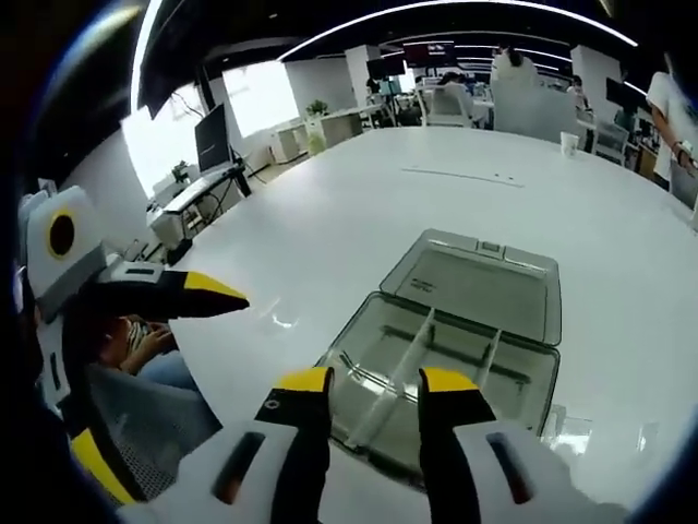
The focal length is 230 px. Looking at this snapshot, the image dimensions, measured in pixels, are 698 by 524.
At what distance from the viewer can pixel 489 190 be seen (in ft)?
1.244

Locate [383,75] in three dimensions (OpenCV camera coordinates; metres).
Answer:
(0.279, -3.140, 2.894)

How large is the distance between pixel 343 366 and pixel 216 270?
332 mm

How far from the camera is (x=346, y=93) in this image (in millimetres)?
4906

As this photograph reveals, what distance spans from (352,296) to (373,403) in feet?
0.408

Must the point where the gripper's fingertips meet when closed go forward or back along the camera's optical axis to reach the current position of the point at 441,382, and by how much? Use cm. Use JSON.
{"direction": "back", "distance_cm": 4.1}

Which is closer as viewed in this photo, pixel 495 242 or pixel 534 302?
pixel 534 302

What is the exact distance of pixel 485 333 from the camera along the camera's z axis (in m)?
0.149

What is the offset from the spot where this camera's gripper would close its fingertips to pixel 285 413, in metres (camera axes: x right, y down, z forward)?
(-0.038, -0.006, -0.067)

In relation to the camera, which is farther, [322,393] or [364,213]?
[364,213]

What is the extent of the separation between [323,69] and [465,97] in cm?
480.7

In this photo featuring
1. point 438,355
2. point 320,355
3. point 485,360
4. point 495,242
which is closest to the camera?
point 485,360

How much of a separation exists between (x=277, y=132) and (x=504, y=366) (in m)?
4.664

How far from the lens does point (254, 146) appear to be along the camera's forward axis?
3.850 m

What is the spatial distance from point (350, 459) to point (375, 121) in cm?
454.9

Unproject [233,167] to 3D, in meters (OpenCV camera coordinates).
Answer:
(-0.440, -0.319, 0.623)

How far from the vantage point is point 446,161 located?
53.0 centimetres

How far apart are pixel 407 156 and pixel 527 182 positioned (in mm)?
342

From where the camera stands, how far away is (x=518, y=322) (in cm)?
16.5

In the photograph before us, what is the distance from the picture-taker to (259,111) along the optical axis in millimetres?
3633

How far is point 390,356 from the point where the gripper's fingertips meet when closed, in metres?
0.072

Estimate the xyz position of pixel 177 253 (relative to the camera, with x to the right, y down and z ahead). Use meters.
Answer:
(-0.498, -0.026, 0.453)

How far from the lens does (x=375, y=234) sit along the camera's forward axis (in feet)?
1.114

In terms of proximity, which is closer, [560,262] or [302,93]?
[560,262]

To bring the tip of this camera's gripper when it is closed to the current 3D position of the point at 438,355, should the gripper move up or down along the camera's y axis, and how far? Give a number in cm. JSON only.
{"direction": "down", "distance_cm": 2.5}

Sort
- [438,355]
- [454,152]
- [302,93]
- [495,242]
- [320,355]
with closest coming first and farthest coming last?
[438,355] < [320,355] < [495,242] < [454,152] < [302,93]

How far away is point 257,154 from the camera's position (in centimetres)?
395.8
